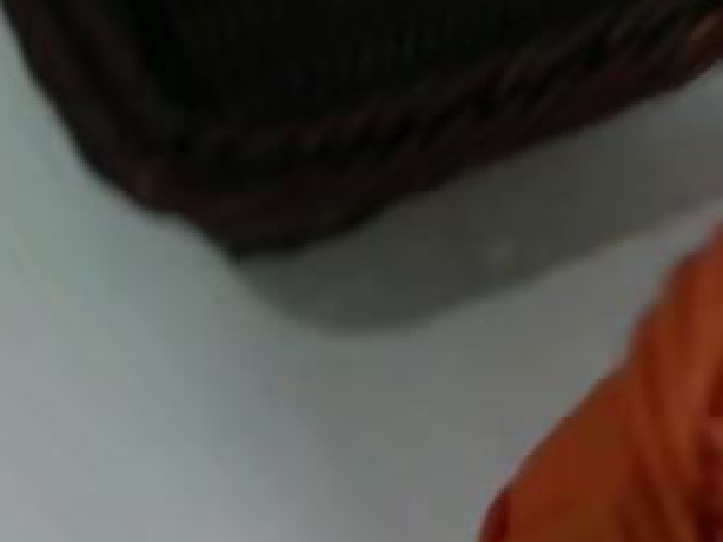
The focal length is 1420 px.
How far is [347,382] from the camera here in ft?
1.057

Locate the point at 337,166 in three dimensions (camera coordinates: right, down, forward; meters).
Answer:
(-0.004, -0.017, 0.233)

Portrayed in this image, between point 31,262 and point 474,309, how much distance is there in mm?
102

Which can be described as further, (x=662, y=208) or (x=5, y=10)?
(x=662, y=208)

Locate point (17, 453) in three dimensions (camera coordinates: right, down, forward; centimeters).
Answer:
(-7.3, 3.9, 30.6)

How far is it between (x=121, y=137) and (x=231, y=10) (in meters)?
0.124

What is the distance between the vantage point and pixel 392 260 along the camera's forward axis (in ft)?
1.091

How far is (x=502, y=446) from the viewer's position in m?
0.323

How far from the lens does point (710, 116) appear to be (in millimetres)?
356

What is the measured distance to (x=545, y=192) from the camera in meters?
0.344

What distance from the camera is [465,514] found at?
1.040 ft

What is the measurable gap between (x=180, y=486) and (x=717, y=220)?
14.3cm

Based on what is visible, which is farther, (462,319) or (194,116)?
(462,319)

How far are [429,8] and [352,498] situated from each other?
4.79 inches

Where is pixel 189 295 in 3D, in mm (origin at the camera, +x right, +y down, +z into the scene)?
(-39, 6, 323)

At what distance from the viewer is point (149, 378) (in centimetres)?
31.6

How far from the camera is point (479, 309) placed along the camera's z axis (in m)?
0.332

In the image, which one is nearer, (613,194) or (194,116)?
(194,116)

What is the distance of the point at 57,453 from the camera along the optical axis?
0.308m

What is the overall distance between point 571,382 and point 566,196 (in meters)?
0.045
